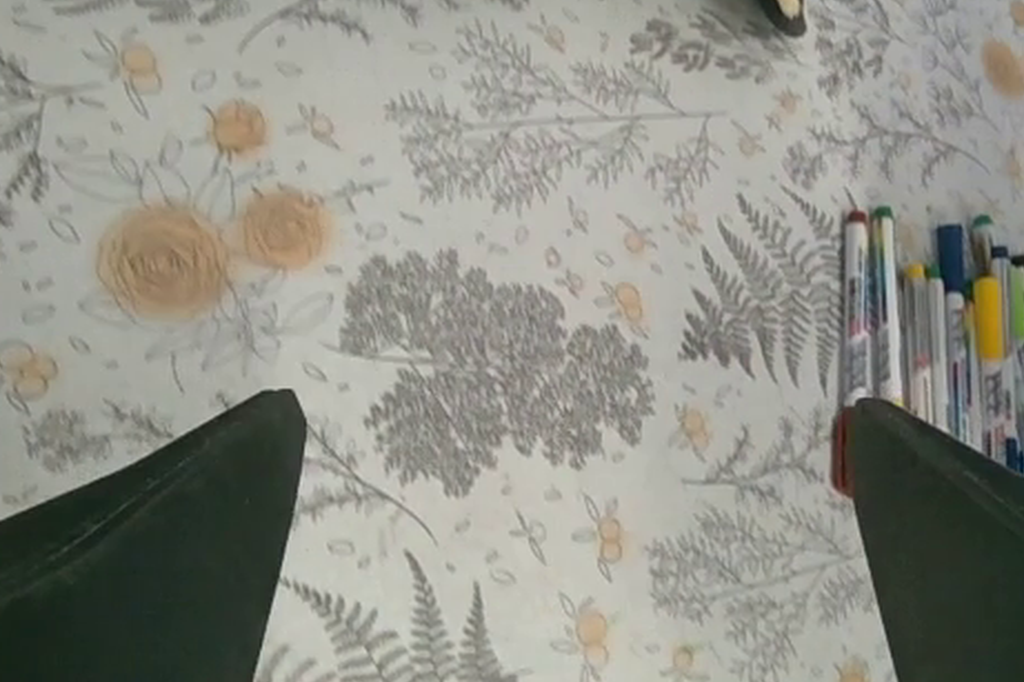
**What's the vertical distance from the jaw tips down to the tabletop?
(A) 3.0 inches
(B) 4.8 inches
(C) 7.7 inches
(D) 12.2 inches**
(C) 7.7 inches

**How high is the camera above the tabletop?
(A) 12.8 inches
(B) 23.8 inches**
(A) 12.8 inches

